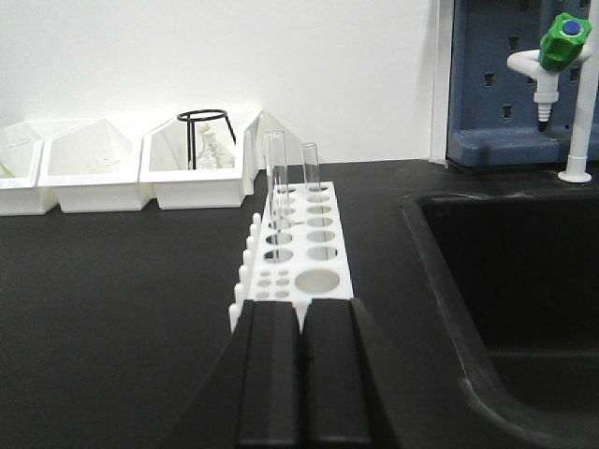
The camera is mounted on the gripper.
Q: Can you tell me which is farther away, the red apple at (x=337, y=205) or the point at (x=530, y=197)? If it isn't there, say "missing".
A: missing
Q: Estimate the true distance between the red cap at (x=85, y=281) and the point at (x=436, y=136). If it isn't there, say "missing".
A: missing
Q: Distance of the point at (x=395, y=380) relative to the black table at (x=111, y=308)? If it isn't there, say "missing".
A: ~44.4 cm
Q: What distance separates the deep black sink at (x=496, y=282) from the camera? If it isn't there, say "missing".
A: ~71.2 cm
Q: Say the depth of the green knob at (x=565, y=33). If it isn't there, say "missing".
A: ~46.7 cm
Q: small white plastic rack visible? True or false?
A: true
